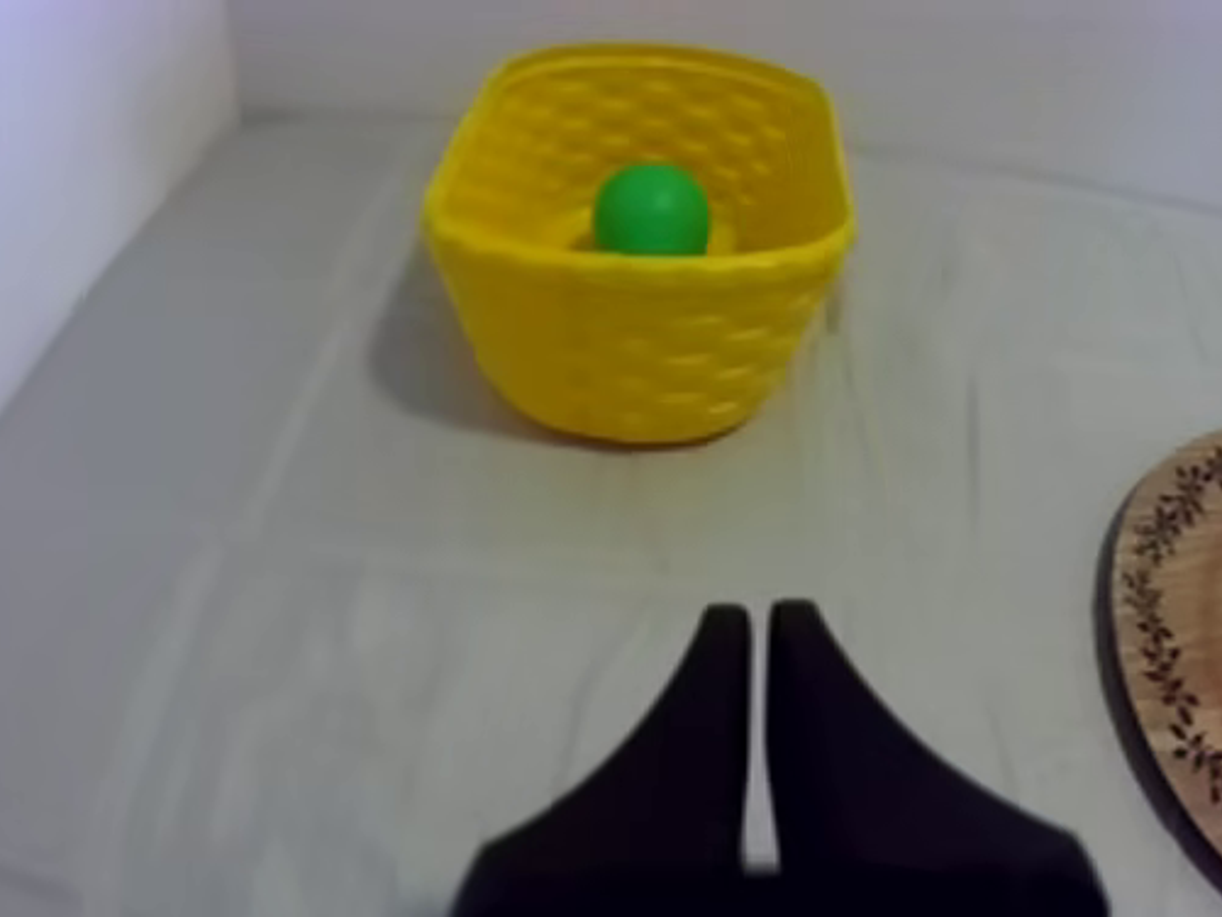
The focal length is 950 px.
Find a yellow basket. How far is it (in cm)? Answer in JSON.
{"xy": [635, 345], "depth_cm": 41.5}
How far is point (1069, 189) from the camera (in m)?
0.704
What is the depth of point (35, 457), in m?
0.446
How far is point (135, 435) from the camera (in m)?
0.466
